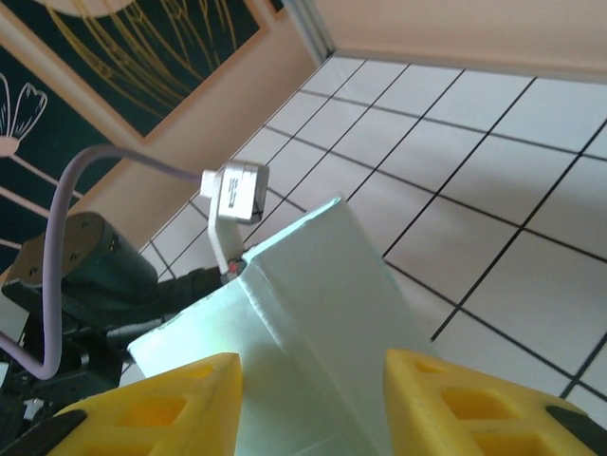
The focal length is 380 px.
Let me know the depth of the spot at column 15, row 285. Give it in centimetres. Roughly 21.7 cm.
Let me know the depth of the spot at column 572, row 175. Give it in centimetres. Roughly 36.3 cm.
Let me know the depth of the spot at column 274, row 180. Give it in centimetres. Roughly 59.9 cm.
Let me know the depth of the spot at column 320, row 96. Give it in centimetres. Roughly 67.6 cm.
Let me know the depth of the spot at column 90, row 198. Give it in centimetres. Roughly 66.0 cm.
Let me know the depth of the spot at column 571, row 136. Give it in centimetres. Roughly 38.7 cm.
